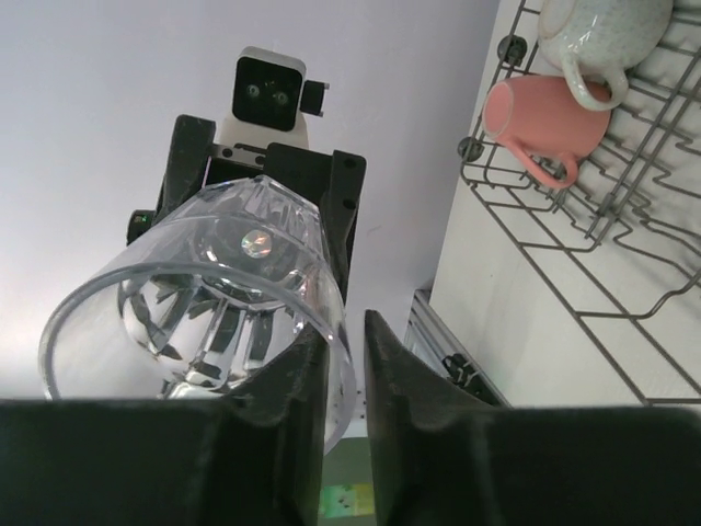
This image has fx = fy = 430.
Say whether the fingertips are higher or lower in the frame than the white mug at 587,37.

The fingertips are lower in the frame.

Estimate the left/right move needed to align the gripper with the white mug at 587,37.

Best guess: 20.4 centimeters right.

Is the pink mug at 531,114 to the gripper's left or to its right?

Hmm, right.

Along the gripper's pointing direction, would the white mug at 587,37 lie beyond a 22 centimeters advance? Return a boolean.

True

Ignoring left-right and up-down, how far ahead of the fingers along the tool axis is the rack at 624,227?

About 19.9 centimeters, forward only.

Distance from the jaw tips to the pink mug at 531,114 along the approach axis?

29.3 centimeters forward.

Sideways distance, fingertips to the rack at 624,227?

For the rack at 624,227: 26.3 centimeters right.

